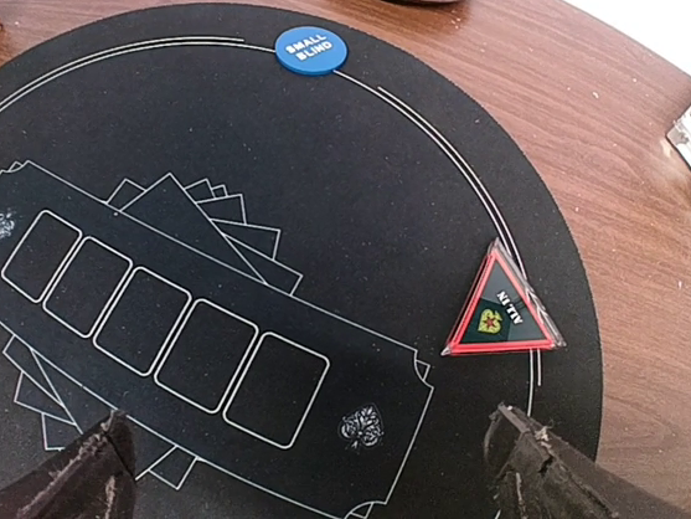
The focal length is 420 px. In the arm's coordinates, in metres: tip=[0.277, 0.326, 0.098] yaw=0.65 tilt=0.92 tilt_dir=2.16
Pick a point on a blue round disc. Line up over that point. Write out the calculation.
Blue round disc: at (308, 50)
Spot straight below the gripper: (301, 437)
Gap right in the image ≈ 0.006 m
Gap up in the image ≈ 0.233 m
Image right, in the arm's axes = (cos(yaw), sin(yaw)) = (cos(0.65), sin(0.65)) = (0.796, 0.605)
Image up, in the arm's axes = (-sin(yaw), cos(yaw)) = (-0.605, 0.796)
Move = gap right · image right + gap up · image up = 0.006 · (0.796, 0.605) + 0.233 · (-0.605, 0.796) = (-0.136, 0.189) m
Goal = tip + move = (0.277, 0.326) + (-0.136, 0.189) = (0.141, 0.515) m
Length of the move = √((-0.136)² + 0.189²) = 0.233 m
Lined up already (within 0.02 m)? 0.233 ≥ 0.02, so no
